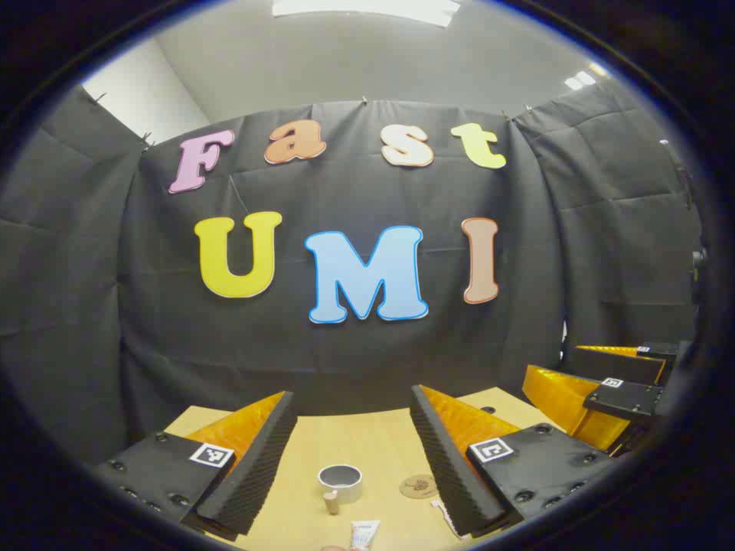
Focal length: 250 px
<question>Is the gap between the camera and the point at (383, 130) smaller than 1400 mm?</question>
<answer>Yes.</answer>
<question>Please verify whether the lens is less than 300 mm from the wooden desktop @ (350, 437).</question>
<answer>No.</answer>
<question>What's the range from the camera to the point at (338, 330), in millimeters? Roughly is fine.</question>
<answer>769 mm.</answer>
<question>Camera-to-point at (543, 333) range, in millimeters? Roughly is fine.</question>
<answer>807 mm.</answer>
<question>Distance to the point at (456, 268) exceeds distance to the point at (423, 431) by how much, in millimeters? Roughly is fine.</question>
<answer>703 mm.</answer>
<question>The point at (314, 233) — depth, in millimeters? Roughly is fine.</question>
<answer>809 mm.</answer>
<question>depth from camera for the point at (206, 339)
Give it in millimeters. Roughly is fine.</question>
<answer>720 mm.</answer>
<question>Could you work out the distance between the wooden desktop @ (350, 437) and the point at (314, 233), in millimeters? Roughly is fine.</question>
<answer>753 mm.</answer>
